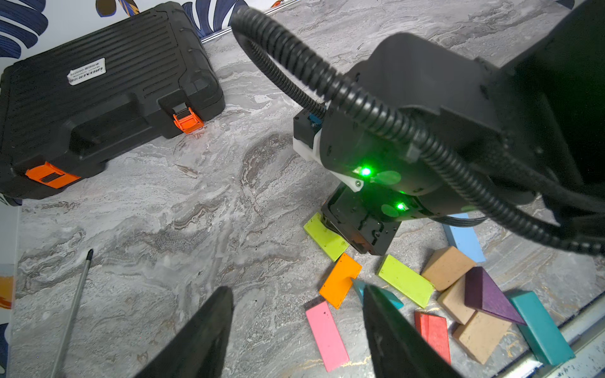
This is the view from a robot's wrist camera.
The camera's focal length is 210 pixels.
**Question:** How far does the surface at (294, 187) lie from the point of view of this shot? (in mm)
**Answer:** 339 mm from the camera.

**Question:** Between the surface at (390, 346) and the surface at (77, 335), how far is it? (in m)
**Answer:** Approximately 0.420 m.

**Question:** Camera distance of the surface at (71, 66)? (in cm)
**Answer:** Its depth is about 38.8 cm.

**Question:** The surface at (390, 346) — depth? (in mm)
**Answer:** The surface at (390, 346) sits about 72 mm away.

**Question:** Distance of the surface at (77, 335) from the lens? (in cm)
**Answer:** It's about 28.6 cm away.

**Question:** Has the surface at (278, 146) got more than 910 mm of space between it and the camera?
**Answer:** No

